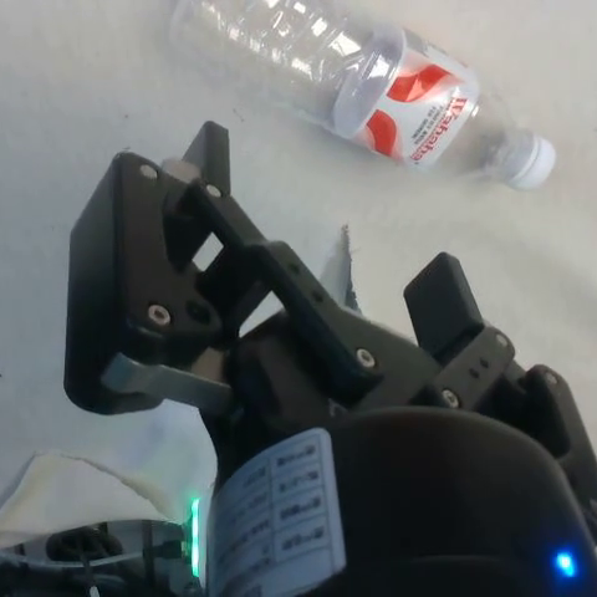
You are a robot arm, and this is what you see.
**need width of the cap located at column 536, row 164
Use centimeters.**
About 2cm.

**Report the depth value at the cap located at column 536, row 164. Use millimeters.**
About 432mm.

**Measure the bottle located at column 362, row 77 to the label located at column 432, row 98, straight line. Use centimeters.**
About 4cm.

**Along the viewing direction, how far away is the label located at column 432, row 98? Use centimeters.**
About 39cm.

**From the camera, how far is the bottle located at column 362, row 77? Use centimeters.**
About 39cm.

